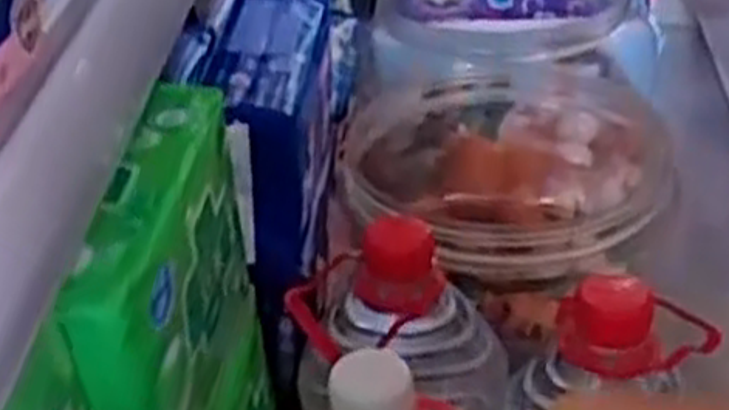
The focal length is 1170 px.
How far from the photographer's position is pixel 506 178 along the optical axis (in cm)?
89.0

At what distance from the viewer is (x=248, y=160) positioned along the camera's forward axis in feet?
1.900

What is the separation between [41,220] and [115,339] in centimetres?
5.1

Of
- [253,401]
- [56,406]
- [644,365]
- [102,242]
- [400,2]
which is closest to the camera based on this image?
[56,406]

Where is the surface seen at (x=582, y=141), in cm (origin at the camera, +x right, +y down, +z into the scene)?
(16.7, -4.8, 90.6)

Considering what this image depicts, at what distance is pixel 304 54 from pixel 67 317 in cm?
27.9

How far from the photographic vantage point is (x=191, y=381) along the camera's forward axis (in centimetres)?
46.3

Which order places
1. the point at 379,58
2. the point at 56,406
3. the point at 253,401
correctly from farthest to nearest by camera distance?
1. the point at 379,58
2. the point at 253,401
3. the point at 56,406

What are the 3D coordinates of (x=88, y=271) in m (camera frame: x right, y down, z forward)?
(-0.099, 0.024, 0.418)

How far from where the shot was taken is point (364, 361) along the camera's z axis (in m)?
0.450

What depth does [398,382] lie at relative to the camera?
446 mm

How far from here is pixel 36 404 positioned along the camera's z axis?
1.196 ft

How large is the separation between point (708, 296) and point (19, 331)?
0.733 metres

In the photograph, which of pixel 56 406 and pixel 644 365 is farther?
pixel 644 365

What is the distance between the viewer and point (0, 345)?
352mm

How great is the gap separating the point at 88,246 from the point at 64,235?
2.1 cm

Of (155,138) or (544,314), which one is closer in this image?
(155,138)

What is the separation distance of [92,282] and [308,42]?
28.0 cm

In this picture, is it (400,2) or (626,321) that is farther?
(400,2)

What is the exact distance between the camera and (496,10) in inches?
39.21

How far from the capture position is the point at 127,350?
1.374 ft

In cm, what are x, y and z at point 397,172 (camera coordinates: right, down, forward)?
(2.5, -2.5, 91.3)

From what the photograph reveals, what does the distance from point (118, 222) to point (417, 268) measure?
144 mm
